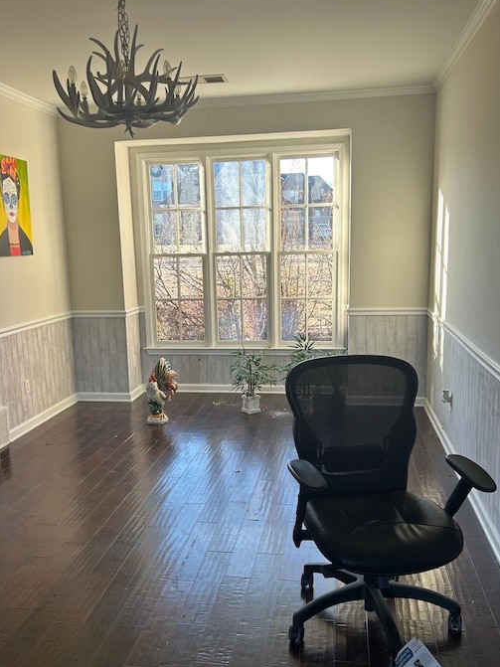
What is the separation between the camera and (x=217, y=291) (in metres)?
6.14

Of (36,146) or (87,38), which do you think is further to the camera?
(36,146)

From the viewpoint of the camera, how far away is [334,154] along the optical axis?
5782 mm

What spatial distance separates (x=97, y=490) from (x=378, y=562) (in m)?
2.20

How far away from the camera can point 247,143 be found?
230 inches

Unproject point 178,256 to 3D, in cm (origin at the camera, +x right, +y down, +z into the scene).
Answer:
(-72, -76, 613)

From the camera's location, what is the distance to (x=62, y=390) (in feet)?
18.4

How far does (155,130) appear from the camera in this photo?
5.58 m

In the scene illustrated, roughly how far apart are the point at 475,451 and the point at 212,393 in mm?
3195

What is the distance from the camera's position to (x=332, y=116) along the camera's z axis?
540 cm

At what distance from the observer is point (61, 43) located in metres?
3.82

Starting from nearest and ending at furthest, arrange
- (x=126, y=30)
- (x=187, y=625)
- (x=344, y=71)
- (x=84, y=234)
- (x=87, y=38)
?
(x=187, y=625)
(x=126, y=30)
(x=87, y=38)
(x=344, y=71)
(x=84, y=234)

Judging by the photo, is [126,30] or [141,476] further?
[141,476]

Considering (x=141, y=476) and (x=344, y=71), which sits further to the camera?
(x=344, y=71)

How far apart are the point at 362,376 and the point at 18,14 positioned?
2682mm

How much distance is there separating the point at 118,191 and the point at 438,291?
3.01m

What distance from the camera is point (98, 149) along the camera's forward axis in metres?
5.63

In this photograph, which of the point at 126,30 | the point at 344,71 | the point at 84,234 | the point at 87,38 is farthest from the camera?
the point at 84,234

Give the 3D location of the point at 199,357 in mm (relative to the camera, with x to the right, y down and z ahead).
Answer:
(-515, 245, 6149)

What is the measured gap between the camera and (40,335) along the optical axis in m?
5.21

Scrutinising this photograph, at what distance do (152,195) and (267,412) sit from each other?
245 centimetres

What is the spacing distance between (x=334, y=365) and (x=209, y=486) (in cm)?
165

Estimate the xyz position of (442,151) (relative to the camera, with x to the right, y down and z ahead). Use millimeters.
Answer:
(1491, -1404, 4816)
